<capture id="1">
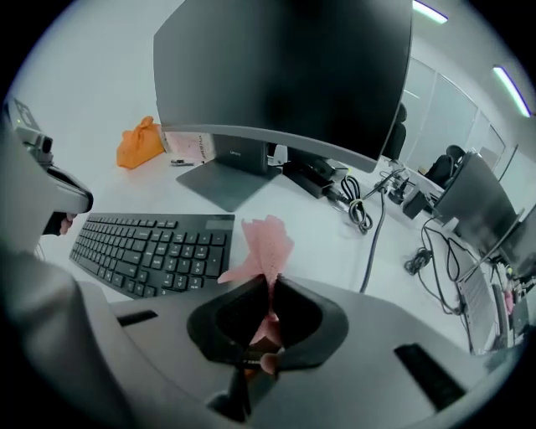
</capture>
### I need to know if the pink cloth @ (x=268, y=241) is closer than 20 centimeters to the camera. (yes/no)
Yes.

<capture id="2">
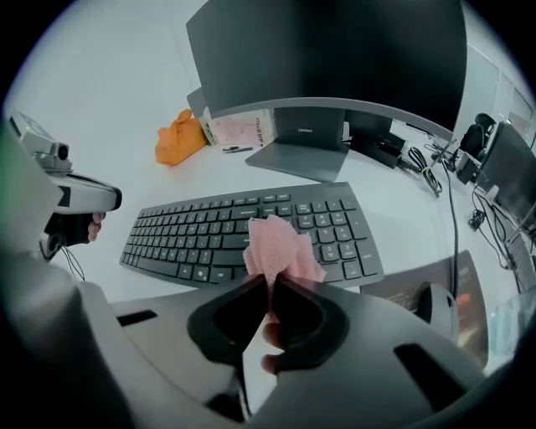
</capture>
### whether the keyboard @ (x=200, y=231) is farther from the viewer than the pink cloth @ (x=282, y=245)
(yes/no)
Yes.

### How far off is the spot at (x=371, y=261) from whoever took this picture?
I'd estimate 10.2 centimeters.

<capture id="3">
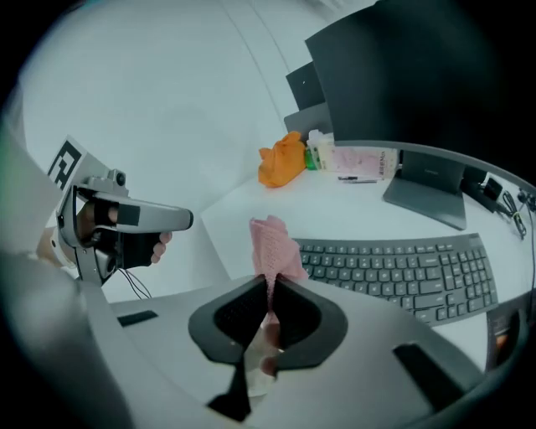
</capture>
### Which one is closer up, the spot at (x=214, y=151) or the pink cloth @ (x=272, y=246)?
It looks like the pink cloth @ (x=272, y=246) is nearer.

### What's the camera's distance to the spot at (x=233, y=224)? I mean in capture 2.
It's about 15.3 centimeters away.

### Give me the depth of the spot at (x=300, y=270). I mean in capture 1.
Close to 15.5 centimeters.

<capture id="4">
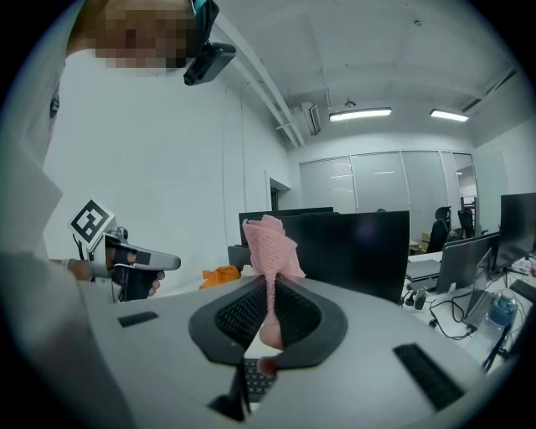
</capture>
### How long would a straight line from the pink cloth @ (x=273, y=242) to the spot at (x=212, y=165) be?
Roughly 114.9 centimeters in a straight line.

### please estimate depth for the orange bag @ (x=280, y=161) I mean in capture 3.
Looks like 47.7 centimeters.

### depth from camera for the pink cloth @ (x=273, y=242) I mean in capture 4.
Approximately 10.4 centimeters.

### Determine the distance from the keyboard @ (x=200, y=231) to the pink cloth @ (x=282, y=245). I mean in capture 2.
Roughly 11.2 centimeters.

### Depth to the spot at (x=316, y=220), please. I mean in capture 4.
38.5 centimeters.

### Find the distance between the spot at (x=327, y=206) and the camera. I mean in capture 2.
The spot at (x=327, y=206) sits about 14.8 centimeters away.

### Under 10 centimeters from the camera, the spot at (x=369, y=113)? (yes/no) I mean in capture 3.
No.

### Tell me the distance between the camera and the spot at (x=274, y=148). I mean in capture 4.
That's 230.3 centimeters.

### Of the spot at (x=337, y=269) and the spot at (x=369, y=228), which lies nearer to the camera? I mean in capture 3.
That's the spot at (x=337, y=269).

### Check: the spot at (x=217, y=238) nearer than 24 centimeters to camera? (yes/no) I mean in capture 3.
No.

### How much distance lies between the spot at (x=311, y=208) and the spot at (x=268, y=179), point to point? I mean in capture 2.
Just about 12.1 centimeters.

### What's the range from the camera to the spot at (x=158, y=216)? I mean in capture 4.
62.9 centimeters or so.

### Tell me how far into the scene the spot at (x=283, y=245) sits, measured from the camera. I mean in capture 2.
10.8 centimeters or so.

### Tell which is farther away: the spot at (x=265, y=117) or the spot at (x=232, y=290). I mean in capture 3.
The spot at (x=265, y=117) is more distant.

